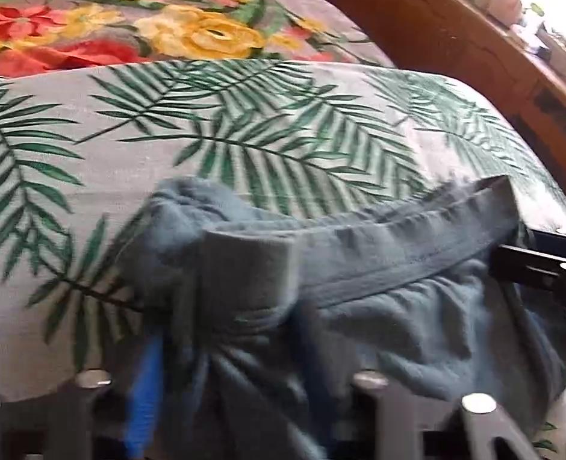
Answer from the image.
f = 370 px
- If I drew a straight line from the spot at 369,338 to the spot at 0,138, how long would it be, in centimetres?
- It comes to 19.0 cm.
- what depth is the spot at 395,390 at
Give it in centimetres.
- Estimated at 7.7 cm.
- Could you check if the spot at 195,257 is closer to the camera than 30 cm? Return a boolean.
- true
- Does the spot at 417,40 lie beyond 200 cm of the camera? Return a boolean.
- false
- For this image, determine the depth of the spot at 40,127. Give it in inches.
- Depth: 6.0 in.
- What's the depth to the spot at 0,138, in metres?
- 0.141 m, roughly.
